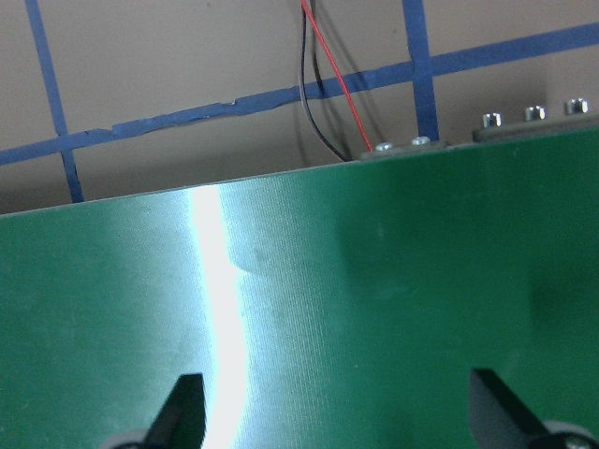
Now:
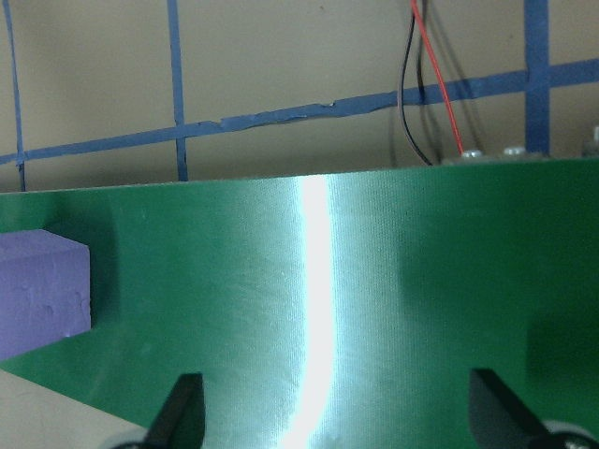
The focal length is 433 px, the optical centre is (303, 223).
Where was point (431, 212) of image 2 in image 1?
[356, 204]
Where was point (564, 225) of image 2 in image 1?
[469, 203]
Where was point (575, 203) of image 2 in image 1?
[475, 183]
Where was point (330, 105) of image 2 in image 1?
[232, 103]
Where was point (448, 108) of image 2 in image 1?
[349, 100]
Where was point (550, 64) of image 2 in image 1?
[431, 55]
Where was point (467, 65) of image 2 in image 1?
[359, 59]
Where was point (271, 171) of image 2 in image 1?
[178, 176]
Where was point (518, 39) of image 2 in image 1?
[402, 33]
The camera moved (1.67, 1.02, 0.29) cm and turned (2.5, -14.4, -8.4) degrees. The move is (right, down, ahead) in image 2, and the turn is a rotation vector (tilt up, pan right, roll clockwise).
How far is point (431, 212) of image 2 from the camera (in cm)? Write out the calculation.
Match in image 1: (356, 204)
Lens distortion: small
Without the rotation = (356, 204) rotated by (-2.5, 14.4, 8.4) degrees = (473, 239)
Disparity in x = 473 - 431 = 42 px
Pixels from centre = 473 - 303 = 170 px
Depth = (focal length × move right - pixels from centre × move ahead) / disparity = (433 × 1.67 - 170 × 0.29) / 42 = (723.11 - 49.3) / 42 = 673.81 / 42 = 16.0 cm
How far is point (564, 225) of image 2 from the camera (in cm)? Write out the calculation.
Match in image 1: (469, 203)
Lens distortion: small
Without the rotation = (469, 203) rotated by (-2.5, 14.4, 8.4) degrees = (610, 257)
Disparity in x = 610 - 564 = 46 px
Pixels from centre = 610 - 303 = 307 px
Depth = (focal length × move right - pixels from centre × move ahead) / disparity = (433 × 1.67 - 307 × 0.29) / 46 = (723.11 - 89.03) / 46 = 634.08 / 46 = 13.8 cm
